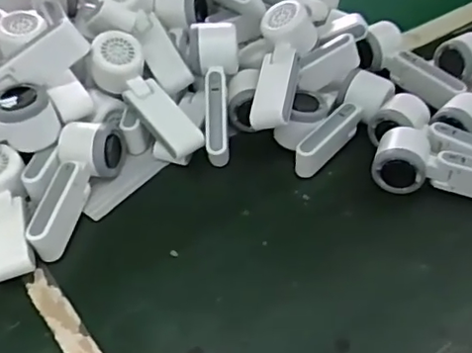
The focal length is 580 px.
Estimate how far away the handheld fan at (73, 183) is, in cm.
60.7
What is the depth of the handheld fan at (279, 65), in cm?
65.6
